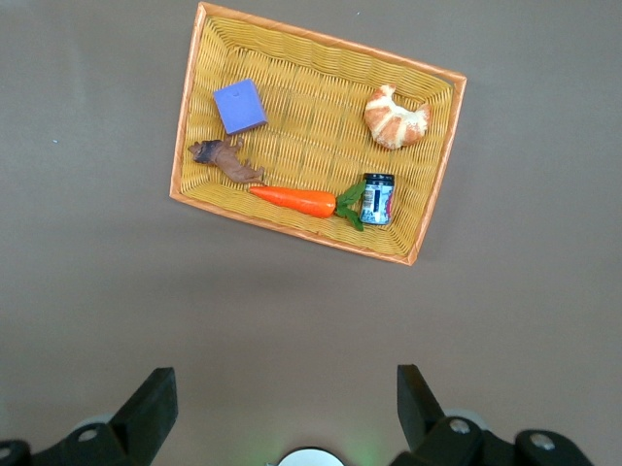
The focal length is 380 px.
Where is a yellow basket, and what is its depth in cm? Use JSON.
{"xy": [316, 80], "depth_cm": 59.3}
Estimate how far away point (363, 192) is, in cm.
59.4
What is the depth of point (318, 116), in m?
0.603
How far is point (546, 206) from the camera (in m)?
0.613
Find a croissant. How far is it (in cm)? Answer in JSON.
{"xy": [396, 126], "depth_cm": 55.8}
